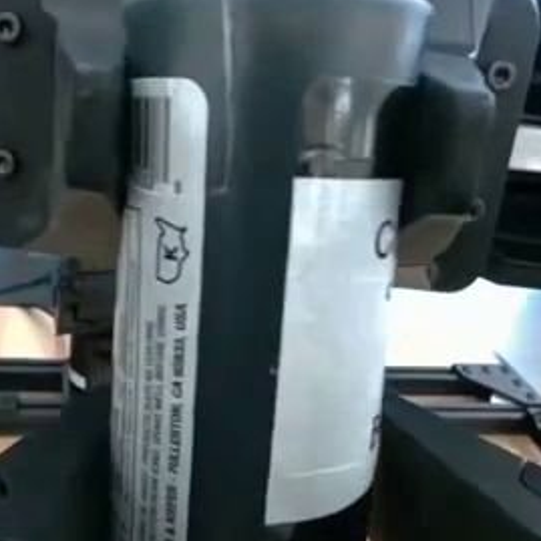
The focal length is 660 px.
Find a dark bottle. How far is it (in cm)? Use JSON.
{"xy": [272, 39], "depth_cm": 6.6}
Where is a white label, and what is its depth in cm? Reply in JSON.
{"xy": [159, 262], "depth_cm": 7.7}
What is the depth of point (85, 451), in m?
0.081
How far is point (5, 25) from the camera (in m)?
0.116
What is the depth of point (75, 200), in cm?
8.2
